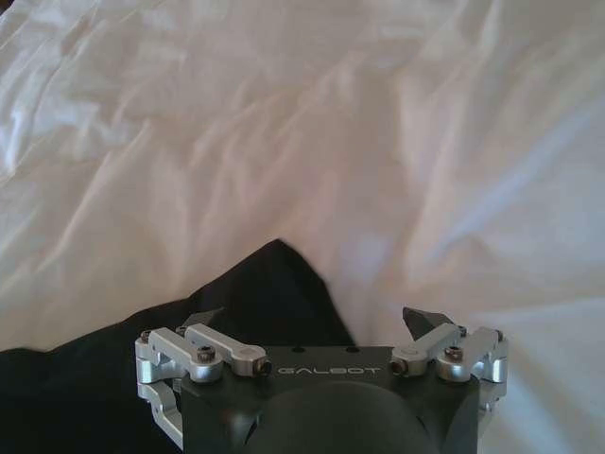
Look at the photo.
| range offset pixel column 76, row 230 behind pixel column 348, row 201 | 4.3 centimeters |
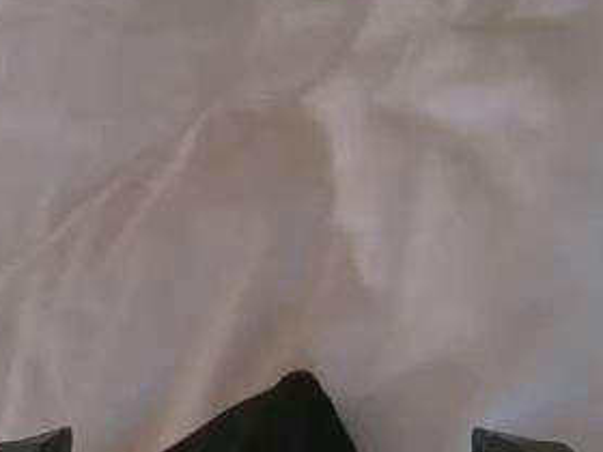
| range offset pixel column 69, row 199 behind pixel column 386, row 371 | 15.3 centimeters |
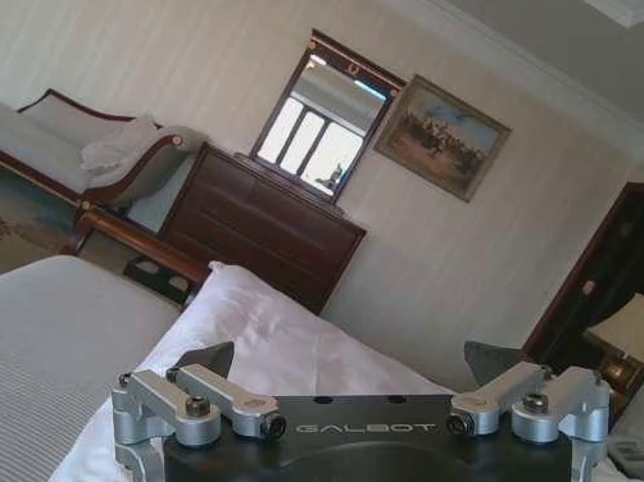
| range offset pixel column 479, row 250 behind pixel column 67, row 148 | 55.7 centimeters |
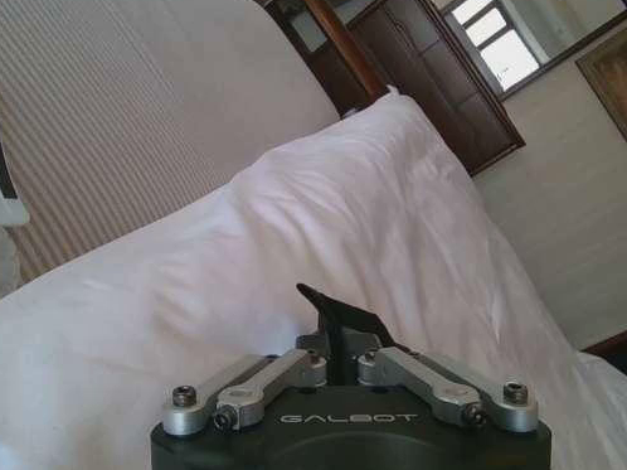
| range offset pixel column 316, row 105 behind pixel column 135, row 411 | 112.6 centimeters |
